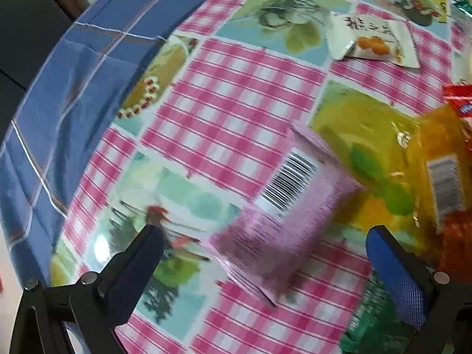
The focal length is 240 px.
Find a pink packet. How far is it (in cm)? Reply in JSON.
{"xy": [275, 234], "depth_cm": 12.6}
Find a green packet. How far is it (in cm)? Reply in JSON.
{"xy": [376, 334], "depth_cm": 10.7}
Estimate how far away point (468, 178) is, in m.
0.117
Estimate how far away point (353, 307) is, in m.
0.135
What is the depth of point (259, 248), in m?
0.125
